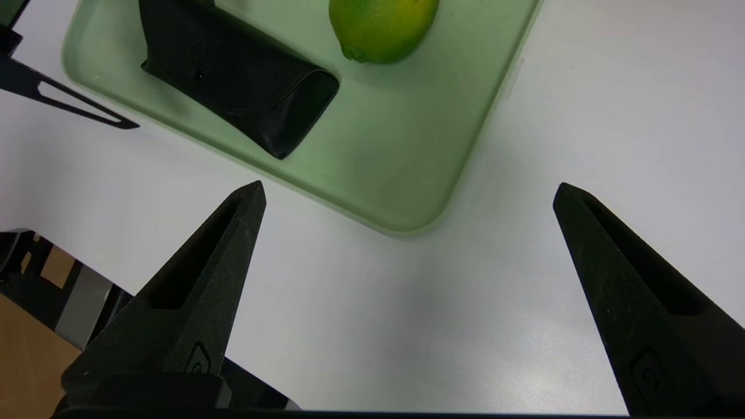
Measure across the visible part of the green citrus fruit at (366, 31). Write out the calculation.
Physical size: about 5.7 cm
Endpoints: (334, 31), (426, 31)
Apparent size = 426 - 334 = 92 px
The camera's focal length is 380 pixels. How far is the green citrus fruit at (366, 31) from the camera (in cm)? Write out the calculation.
Distance = focal length * physical size / apparent size = 380 * 5.7 / 92 = 23.5 cm
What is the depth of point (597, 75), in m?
0.24
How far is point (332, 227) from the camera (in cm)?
27.4
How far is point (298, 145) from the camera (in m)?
0.28
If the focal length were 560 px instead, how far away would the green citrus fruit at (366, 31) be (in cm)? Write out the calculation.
Distance = focal length * physical size / apparent size = 560 * 5.7 / 92 = 34.7 cm
